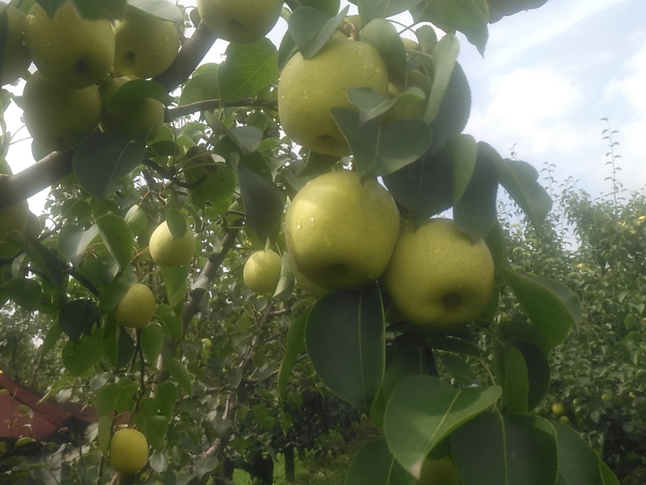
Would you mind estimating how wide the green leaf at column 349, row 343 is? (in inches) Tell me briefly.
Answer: Maybe 2.1 in.
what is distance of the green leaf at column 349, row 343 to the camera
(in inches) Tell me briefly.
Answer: Looks like 17.2 in.
